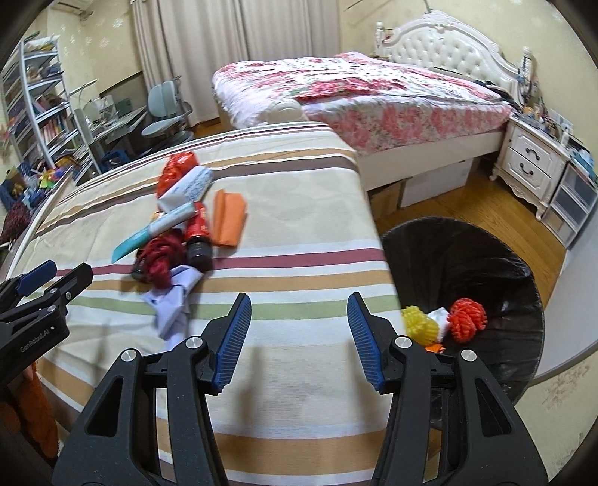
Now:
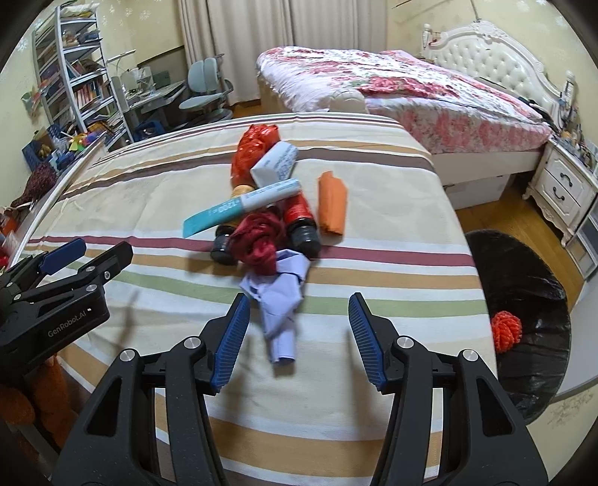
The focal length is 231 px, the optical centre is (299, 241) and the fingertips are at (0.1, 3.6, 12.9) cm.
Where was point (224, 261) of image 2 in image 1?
[144, 280]
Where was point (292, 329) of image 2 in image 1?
[183, 333]
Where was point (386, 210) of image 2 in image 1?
[286, 216]
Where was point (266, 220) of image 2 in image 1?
[165, 241]
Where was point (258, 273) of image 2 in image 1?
[157, 287]
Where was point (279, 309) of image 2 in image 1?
[166, 316]
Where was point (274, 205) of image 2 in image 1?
[178, 227]
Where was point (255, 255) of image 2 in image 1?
[150, 272]
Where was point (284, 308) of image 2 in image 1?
[169, 315]
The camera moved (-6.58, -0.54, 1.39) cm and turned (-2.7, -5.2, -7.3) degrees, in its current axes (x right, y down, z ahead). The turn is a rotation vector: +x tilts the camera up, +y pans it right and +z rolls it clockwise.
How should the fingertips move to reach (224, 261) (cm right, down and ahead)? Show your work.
Match in image 1: (144, 280)
Lens distortion: too large to triangulate
Depth: about 15.8 cm
Right of the camera: about -5.3 cm
Down from the camera: about 1.5 cm
Offset = (right, down, depth) - fingertips = (-5.3, 1.5, 15.8) - (0.1, 3.6, 12.9) = (-5.4, -2.1, 2.9) cm
Would the fingertips close on that exact spot? no
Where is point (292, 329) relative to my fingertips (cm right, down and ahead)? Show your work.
Match in image 1: (183, 333)
Lens distortion: too large to triangulate
Depth: about 12.0 cm
Right of the camera: about -0.4 cm
Down from the camera: about 4.8 cm
Offset = (right, down, depth) - fingertips = (-0.4, 4.8, 12.0) - (0.1, 3.6, 12.9) = (-0.5, 1.2, -0.9) cm
Would the fingertips close on that exact spot? yes
